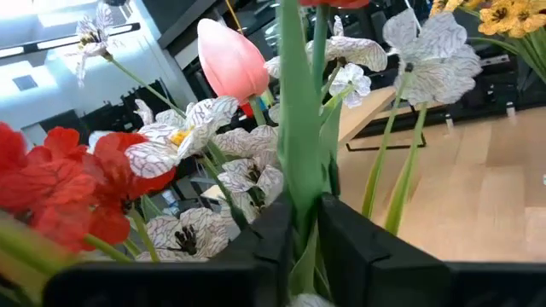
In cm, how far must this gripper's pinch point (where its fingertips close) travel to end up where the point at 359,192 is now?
46.8

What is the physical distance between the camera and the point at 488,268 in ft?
0.11

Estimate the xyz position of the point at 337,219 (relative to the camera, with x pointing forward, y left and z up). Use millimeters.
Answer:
(79, -18, -18)

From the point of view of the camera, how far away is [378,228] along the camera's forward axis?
0.07 meters

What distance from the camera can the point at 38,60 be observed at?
10.757ft

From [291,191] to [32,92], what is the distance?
4.38m

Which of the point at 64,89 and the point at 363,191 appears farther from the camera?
the point at 64,89

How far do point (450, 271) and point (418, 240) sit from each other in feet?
1.29

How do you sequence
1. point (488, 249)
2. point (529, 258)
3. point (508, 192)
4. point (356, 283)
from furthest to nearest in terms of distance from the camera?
1. point (508, 192)
2. point (488, 249)
3. point (529, 258)
4. point (356, 283)

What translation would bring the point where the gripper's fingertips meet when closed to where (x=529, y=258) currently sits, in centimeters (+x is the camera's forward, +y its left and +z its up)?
(17.9, -25.7, -8.9)

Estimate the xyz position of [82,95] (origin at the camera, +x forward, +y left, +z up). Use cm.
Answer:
(355.4, 251.4, 79.7)

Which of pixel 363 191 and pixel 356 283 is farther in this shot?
pixel 363 191

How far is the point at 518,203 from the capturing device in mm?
354

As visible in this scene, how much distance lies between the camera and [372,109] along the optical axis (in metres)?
0.49

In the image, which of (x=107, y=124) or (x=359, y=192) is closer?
(x=359, y=192)

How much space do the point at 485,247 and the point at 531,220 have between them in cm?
6.5

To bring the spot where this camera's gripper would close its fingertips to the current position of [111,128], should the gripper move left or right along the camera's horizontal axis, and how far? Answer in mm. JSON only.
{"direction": "left", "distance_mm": 1858}

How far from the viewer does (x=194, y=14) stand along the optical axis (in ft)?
12.59

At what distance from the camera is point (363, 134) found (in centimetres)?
78.5

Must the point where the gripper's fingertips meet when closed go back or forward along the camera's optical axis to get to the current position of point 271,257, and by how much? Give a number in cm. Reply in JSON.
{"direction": "back", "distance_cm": 5.1}

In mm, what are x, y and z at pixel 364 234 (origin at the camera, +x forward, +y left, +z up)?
(69, -22, -19)

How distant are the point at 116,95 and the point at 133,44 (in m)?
0.88

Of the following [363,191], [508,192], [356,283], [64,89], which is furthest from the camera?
[64,89]

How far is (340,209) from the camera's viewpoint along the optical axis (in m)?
0.09

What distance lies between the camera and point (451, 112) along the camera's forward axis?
0.62m

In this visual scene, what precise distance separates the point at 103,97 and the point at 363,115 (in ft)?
13.57

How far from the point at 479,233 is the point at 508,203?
0.07 metres
